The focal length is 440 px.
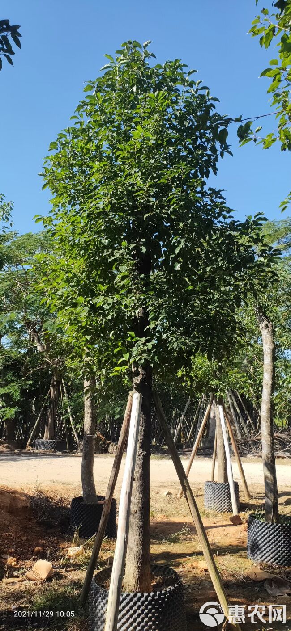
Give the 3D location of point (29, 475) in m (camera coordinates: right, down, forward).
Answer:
(-2.70, 3.75, 10.31)

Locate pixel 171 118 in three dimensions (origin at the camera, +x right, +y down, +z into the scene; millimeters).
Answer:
(220, -1693, 3783)

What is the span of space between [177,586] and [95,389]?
5.59ft

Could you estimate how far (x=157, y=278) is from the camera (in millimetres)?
3486

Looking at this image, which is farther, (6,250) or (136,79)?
(6,250)

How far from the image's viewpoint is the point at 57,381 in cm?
1836

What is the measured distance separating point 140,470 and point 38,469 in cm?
897

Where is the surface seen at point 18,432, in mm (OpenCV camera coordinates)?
(-5659, 5221, 19625)

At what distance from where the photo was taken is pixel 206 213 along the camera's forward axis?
363 centimetres

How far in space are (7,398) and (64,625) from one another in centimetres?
1547

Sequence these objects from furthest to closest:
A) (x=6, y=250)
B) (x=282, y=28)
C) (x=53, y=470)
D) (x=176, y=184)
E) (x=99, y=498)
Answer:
(x=6, y=250) > (x=53, y=470) > (x=99, y=498) > (x=176, y=184) > (x=282, y=28)

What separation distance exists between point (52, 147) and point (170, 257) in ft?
4.77

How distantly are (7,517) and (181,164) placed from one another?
4862 mm

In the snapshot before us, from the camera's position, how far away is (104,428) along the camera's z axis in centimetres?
1870

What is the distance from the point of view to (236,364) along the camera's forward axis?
820cm

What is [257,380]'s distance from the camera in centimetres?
767

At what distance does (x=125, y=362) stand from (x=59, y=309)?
80cm

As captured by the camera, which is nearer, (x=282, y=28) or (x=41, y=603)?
(x=282, y=28)

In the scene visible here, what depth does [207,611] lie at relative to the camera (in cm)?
359

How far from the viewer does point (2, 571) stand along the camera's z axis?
4500 mm

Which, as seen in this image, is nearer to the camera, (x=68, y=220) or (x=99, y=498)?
(x=68, y=220)

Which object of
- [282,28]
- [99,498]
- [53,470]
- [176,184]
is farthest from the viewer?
[53,470]

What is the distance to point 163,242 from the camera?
12.5 ft
